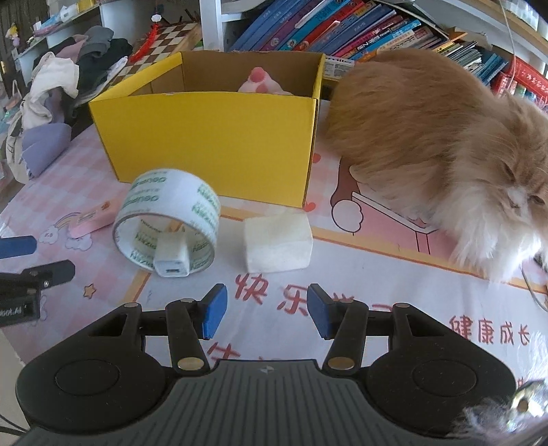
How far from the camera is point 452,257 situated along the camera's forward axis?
0.712 ft

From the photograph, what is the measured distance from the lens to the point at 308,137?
198 millimetres

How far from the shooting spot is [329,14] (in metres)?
0.383

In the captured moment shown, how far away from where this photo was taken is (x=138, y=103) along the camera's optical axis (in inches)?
7.78

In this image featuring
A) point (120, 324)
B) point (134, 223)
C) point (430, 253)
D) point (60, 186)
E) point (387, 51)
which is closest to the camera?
point (120, 324)

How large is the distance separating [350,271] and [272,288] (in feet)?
0.232

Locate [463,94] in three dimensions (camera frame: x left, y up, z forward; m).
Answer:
(-0.223, 0.151, 0.192)

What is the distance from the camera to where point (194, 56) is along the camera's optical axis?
0.341 meters

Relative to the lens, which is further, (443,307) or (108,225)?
(108,225)

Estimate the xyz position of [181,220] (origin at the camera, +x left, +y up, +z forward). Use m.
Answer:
(0.053, 0.005, 0.156)

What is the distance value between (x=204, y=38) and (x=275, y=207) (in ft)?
1.439

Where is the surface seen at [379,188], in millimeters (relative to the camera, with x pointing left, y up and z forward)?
(-133, 46, 273)

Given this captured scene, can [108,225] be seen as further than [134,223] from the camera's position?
Yes

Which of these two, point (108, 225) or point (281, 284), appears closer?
point (281, 284)

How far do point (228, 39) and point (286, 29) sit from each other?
13.7cm

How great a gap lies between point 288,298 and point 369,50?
0.525 m

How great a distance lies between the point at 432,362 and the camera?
0.049 m

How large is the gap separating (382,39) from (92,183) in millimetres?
596

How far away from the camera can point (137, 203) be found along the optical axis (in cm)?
15.5

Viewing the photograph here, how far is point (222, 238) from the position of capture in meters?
0.238

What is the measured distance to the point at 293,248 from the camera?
7.62 inches

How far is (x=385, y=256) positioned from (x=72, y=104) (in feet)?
2.025

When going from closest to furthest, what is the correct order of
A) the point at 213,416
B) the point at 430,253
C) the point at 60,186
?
the point at 213,416 → the point at 430,253 → the point at 60,186
